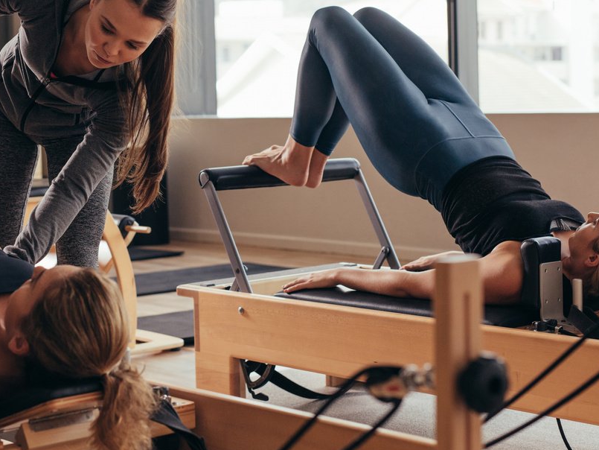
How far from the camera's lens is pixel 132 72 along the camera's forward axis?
80.9 inches

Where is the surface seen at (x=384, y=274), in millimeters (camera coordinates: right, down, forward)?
(198, 116, 2388)

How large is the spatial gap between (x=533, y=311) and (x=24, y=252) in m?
1.07

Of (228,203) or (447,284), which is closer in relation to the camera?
(447,284)

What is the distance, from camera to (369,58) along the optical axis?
259 centimetres

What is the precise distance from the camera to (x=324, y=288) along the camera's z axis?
248 cm

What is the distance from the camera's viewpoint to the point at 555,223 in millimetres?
2302

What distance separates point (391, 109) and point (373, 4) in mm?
3173

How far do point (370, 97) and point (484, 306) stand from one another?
0.66 meters

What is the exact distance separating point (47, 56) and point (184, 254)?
3.64 metres

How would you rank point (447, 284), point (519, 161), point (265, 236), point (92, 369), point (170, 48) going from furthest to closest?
point (265, 236) → point (519, 161) → point (170, 48) → point (92, 369) → point (447, 284)

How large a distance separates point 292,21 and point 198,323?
3.81 meters

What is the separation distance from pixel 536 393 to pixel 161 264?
11.4 ft

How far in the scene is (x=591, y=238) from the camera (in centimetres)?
218

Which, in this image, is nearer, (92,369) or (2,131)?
(92,369)

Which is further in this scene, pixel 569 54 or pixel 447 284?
pixel 569 54

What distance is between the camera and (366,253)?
5354 millimetres

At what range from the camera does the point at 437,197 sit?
2555 millimetres

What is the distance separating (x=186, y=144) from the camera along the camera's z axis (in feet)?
20.2

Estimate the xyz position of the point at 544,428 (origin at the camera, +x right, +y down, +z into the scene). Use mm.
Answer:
(595, 495, 2516)

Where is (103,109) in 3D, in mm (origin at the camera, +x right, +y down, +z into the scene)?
(-404, -238, 2064)

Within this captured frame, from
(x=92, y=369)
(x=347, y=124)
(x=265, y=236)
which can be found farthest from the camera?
(x=265, y=236)

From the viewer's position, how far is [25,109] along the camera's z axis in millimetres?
2133
